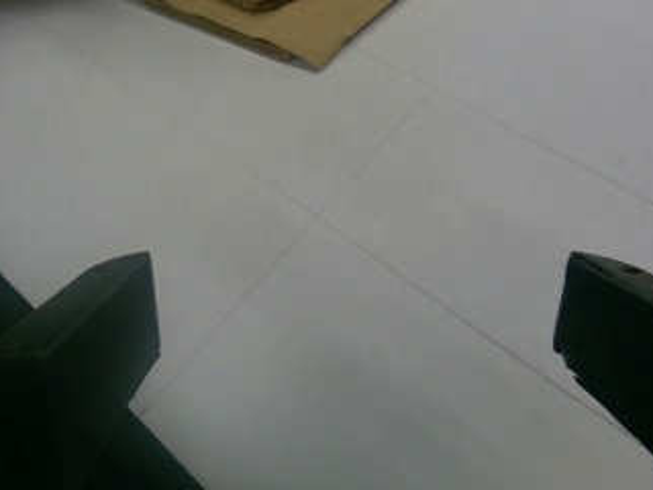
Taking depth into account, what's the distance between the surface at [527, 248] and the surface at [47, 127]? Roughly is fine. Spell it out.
twenty-four centimetres
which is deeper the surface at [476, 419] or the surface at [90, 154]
the surface at [90, 154]
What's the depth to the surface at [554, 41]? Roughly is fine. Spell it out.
twenty-three centimetres
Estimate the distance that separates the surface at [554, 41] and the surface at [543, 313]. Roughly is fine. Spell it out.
fifteen centimetres
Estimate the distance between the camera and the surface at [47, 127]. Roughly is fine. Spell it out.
twenty-three centimetres
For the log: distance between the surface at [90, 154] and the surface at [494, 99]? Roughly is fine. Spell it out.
twenty centimetres
